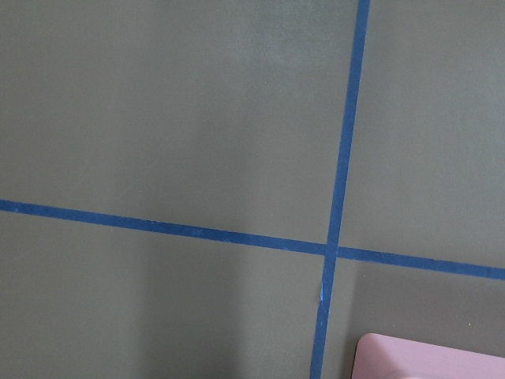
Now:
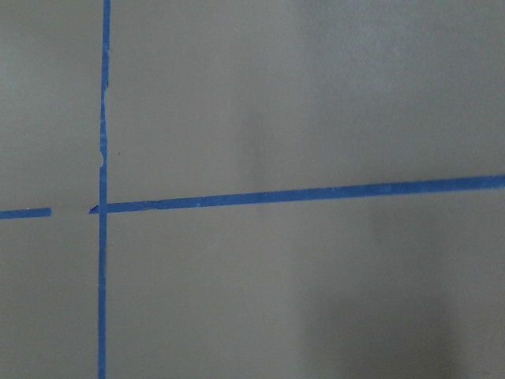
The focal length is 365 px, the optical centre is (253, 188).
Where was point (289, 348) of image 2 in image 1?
[84, 360]
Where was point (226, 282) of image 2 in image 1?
[34, 292]
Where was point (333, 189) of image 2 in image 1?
[153, 222]
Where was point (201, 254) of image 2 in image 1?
[11, 260]
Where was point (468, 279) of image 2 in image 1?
[245, 319]
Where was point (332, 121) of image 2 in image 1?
[165, 159]
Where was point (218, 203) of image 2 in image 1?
[38, 212]
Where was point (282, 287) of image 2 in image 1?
[88, 305]
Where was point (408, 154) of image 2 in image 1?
[222, 205]
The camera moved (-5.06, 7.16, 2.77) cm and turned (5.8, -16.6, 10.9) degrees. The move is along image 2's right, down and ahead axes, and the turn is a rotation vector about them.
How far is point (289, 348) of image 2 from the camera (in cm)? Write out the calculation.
Same point in image 1: (84, 360)
Lens distortion: small
With the camera's turn undone = (84, 360) rotated by (-5.8, 16.6, -10.9) degrees = (231, 412)
Parallax in y = 412 - 348 = 64 px
Pixels from centre = 412 - 188 = 224 px
Depth = (focal length * move down - pixels from centre * move ahead) / parallax = (365 * 7.16 - 224 * 2.77) / 64 = (2613.4 - 620.48) / 64 = 1992.92 / 64 = 31.1 cm
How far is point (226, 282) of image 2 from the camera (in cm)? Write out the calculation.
Same point in image 1: (34, 292)
Lens distortion: small
With the camera's turn undone = (34, 292) rotated by (-5.8, 16.6, -10.9) degrees = (178, 347)
Parallax in y = 347 - 282 = 65 px
Pixels from centre = 347 - 188 = 159 px
Depth = (focal length * move down - pixels from centre * move ahead) / parallax = (365 * 7.16 - 159 * 2.77) / 65 = (2613.4 - 440.43) / 65 = 2172.97 / 65 = 33.4 cm
